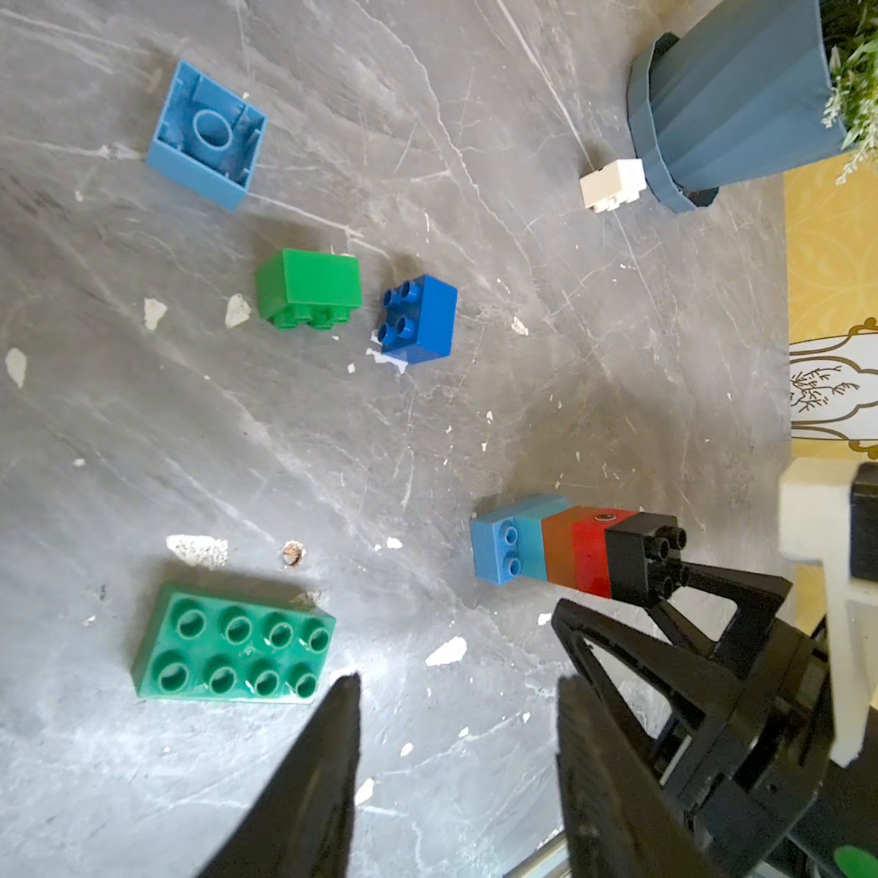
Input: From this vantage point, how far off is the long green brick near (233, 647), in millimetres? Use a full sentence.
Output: The camera is separated from the long green brick near (233, 647) by 176 millimetres.
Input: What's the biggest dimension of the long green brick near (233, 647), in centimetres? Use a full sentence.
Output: Tip to tip, the long green brick near (233, 647) measures about 6.5 centimetres.
